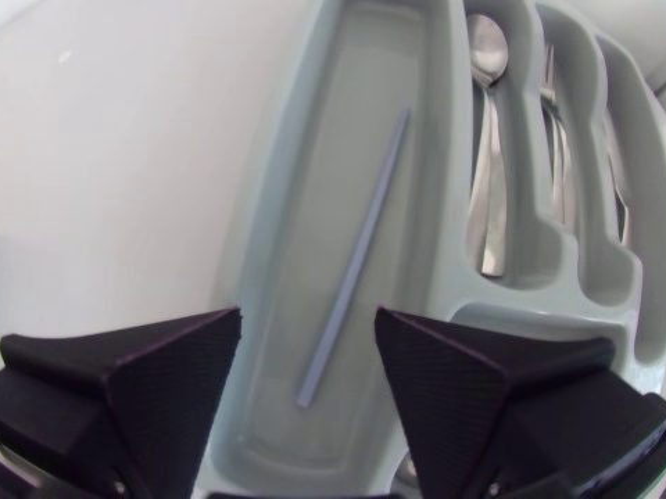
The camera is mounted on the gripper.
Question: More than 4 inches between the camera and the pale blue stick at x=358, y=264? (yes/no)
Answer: yes

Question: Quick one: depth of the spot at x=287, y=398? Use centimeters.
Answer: approximately 14.8 centimeters

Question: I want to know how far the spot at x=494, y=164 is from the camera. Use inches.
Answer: approximately 6.7 inches

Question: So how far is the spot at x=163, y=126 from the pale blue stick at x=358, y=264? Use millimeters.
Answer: approximately 159 millimeters

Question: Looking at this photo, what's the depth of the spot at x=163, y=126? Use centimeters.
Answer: approximately 18.2 centimeters

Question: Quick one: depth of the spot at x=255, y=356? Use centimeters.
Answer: approximately 15.0 centimeters

